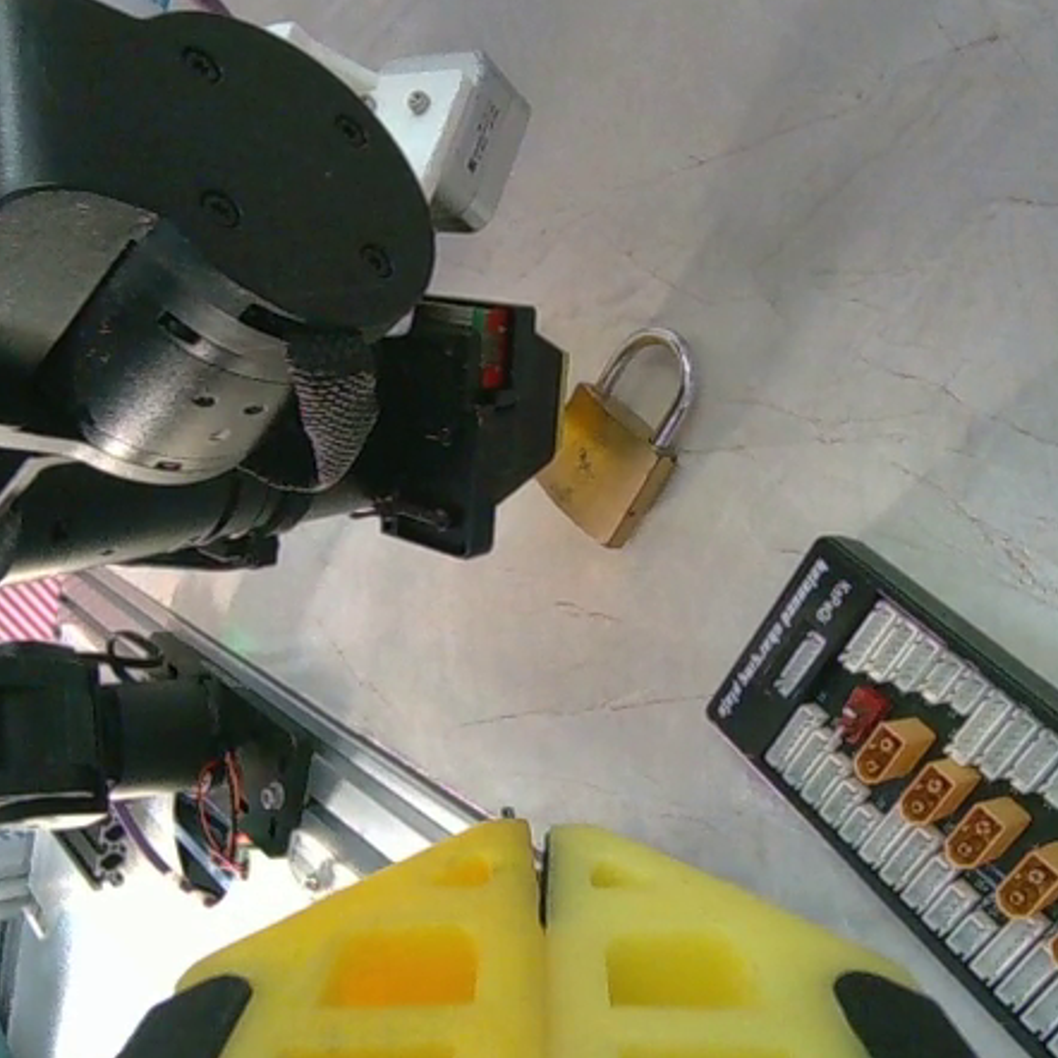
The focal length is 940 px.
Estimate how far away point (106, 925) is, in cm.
65.2
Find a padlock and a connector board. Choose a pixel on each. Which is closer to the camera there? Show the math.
Padlock: pixel (609, 467), depth ~ 32.4 cm
Connector board: pixel (1016, 831), depth ~ 21.6 cm
Depths: 21.6 < 32.4
Closer: connector board
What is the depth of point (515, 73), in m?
0.394
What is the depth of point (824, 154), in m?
0.285
